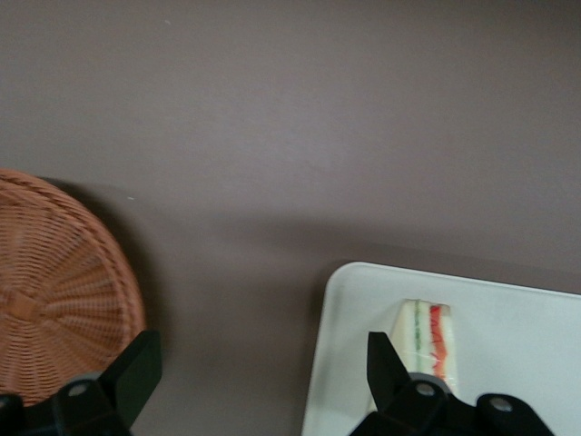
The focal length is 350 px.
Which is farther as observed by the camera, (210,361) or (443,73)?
(210,361)

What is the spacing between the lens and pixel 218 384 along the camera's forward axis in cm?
39.5

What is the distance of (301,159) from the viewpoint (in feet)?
1.186

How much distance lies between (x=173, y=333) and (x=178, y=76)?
0.274 meters

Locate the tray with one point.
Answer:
[363, 310]

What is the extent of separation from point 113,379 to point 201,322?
0.931ft

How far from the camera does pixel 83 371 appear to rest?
0.381 m

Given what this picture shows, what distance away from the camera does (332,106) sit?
0.354 meters

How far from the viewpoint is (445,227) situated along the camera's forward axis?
0.364m

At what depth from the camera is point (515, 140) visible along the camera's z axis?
351 millimetres

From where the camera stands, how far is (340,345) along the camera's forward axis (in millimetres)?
380

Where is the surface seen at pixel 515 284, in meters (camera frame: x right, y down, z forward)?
(0.234, 0.065, 0.368)

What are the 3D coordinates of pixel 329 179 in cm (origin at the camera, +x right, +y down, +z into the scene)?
(3.7, -4.5, 36.3)

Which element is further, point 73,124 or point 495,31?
point 73,124

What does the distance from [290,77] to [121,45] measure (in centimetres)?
17.4

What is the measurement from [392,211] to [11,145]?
0.406 metres

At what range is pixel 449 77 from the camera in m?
0.346

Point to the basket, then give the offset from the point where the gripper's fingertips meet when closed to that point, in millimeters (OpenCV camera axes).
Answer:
[54,282], offset (-241, 10, 207)
